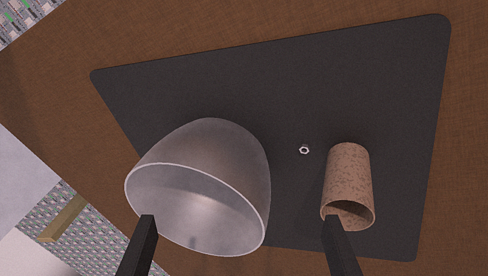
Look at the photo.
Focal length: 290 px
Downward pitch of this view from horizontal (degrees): 46
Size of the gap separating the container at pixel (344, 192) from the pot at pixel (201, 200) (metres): 0.049
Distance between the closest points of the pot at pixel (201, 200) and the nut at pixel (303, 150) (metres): 0.037
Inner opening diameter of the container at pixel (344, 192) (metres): 0.042
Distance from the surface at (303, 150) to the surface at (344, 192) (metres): 0.079
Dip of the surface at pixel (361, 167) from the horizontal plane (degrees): 88
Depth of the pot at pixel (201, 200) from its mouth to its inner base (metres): 0.086
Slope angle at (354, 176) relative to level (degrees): 88
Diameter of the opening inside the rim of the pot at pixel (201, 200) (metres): 0.145
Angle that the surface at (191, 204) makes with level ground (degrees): 78
